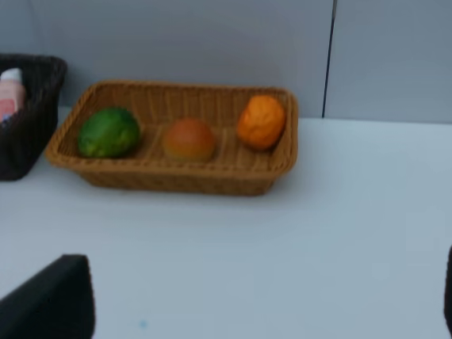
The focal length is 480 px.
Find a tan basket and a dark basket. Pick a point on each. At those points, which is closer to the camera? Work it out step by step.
Tan basket: pixel (239, 170), depth ≈ 54.5 cm
Dark basket: pixel (27, 132), depth ≈ 60.7 cm
Depths: 54.5 < 60.7
Answer: tan basket
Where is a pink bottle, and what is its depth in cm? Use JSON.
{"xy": [13, 93], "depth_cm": 65.8}
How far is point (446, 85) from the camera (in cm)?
70.2
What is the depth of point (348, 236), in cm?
55.3
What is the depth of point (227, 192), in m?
0.59
